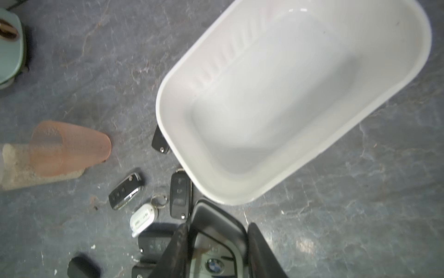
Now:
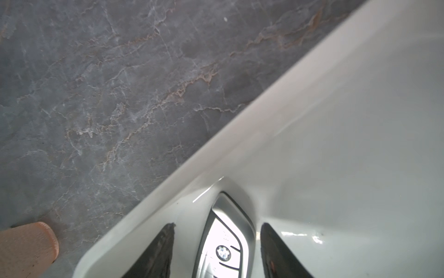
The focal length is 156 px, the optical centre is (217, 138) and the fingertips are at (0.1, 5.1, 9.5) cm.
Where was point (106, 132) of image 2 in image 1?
[156, 68]
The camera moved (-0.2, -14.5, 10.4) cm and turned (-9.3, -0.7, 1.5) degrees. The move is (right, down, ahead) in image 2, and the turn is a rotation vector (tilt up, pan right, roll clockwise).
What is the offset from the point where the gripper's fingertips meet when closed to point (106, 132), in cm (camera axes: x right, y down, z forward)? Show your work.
In image 1: (156, 68)
Lens distortion: small, but non-square pixels can throw off triangulation
Depth by eye ~ 14.2 cm
Right of the camera = (x - centre x) * depth / focal length = (106 - 217) * 14.2 / 156 = -10.1 cm
Down from the camera = (y - centre y) * depth / focal length = (132 - 138) * 14.2 / 156 = -0.5 cm
From the fingertips = (right, down, depth) - fingertips = (-10.1, -0.5, 14.2) - (0.1, 5.1, 9.5) = (-10.2, -5.6, 4.7) cm
Between the fingers? no
